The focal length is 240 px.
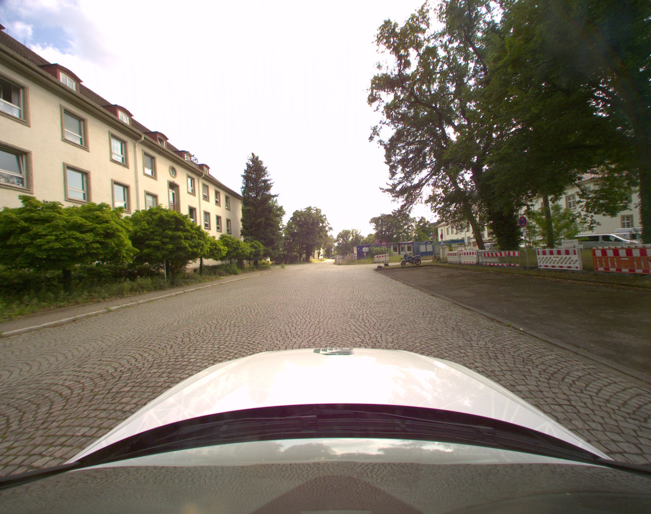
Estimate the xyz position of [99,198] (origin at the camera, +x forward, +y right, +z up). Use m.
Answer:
(16.53, -15.66, 3.80)

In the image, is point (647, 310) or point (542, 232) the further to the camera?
point (542, 232)

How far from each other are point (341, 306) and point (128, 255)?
11.7 metres

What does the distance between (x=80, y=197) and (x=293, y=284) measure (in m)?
15.7

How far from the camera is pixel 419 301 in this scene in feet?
25.3

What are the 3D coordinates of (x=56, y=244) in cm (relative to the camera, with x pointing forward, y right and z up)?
(916, -1028, 42)

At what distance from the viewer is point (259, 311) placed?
272 inches

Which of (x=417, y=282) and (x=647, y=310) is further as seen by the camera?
(x=417, y=282)

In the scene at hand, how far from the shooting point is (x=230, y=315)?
21.5 ft

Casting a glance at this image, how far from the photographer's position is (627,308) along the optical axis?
533cm

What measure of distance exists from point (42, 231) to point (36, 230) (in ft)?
1.45

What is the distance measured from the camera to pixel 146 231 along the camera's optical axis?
46.5 feet

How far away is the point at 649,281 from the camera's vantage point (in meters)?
7.45

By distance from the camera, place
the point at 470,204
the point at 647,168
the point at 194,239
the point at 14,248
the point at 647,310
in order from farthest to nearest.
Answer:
the point at 470,204
the point at 194,239
the point at 14,248
the point at 647,168
the point at 647,310

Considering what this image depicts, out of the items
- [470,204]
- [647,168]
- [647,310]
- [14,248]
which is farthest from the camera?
[470,204]

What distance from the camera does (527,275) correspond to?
1144 cm

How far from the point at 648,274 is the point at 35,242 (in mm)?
21355

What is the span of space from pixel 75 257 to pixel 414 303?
13434 mm

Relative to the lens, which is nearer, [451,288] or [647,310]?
[647,310]

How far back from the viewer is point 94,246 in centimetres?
1015

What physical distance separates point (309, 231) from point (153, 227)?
59.7 metres

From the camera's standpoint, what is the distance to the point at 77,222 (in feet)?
32.0

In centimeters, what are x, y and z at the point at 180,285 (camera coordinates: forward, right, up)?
(1613, -991, -198)
